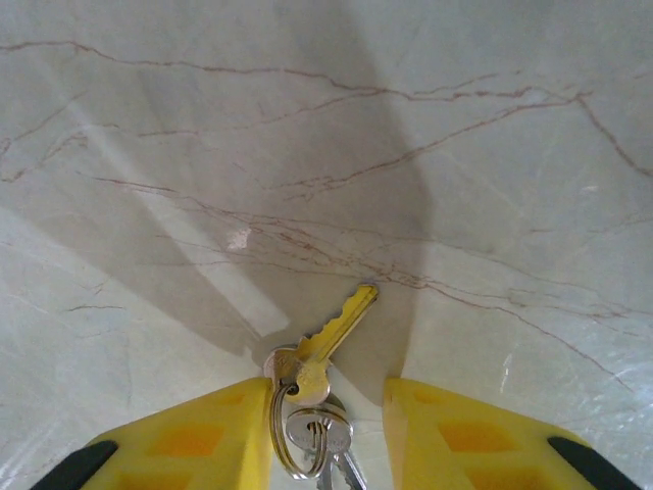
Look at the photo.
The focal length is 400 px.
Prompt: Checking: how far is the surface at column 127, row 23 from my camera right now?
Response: 6 centimeters

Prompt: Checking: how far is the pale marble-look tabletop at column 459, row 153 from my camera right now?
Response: 6 centimeters

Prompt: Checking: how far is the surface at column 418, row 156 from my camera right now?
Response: 6 centimeters

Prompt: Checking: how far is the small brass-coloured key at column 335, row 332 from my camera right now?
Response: 8 centimeters

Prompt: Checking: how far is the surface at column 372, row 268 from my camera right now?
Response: 8 centimeters

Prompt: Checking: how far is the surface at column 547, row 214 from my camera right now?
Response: 6 centimeters

